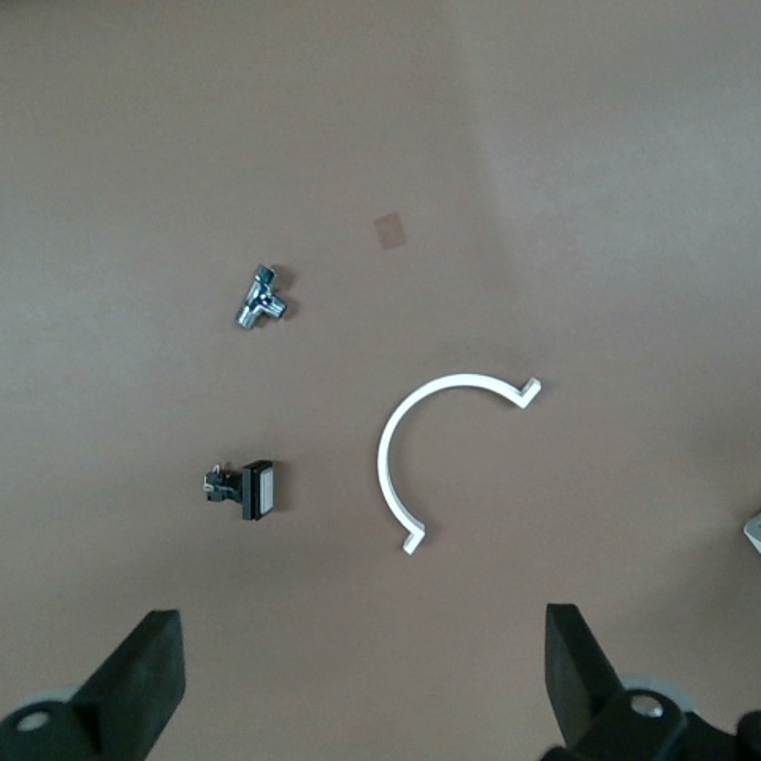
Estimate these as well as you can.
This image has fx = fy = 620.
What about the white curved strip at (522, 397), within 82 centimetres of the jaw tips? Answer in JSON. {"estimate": true}
